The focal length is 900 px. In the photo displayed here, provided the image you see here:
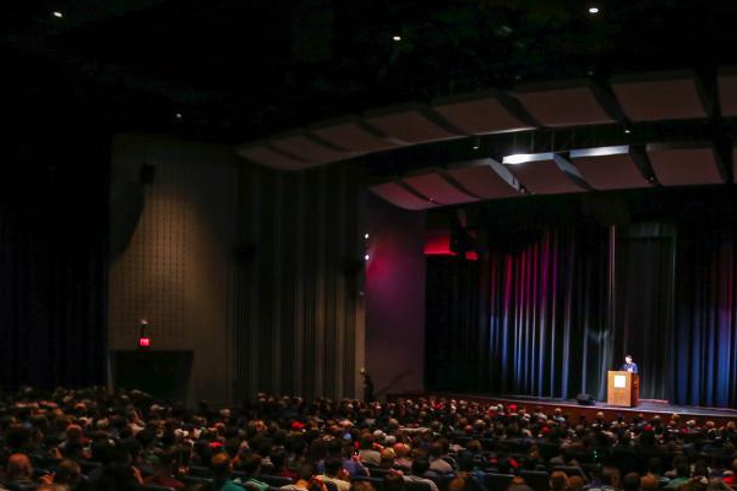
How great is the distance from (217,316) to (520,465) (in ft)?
44.0

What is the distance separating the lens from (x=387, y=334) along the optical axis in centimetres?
2845

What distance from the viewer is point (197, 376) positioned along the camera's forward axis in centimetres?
2285

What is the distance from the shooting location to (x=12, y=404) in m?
14.5

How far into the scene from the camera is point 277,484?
815 cm

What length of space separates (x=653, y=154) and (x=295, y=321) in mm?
10412

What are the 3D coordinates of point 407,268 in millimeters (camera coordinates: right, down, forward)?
(1272, 751, 29195)

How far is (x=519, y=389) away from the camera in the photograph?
29.7 meters

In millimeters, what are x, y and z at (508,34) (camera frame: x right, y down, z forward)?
(2167, -3191, 14043)

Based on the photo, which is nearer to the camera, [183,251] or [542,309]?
[183,251]

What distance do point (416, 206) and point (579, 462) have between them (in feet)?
49.8

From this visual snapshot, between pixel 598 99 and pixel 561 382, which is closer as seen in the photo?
pixel 598 99

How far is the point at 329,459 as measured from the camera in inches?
386

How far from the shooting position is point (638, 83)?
1424 cm

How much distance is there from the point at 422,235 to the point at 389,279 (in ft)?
7.14

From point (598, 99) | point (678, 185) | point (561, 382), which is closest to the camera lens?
point (598, 99)

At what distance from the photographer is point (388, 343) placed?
28491mm

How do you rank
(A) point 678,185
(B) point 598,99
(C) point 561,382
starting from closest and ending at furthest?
(B) point 598,99
(A) point 678,185
(C) point 561,382

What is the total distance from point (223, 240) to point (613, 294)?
1238cm

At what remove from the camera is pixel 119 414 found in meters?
13.7

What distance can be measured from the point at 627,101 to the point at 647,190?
11.1 meters

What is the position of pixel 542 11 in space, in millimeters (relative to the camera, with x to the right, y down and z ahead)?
(2430, -3213, 12669)
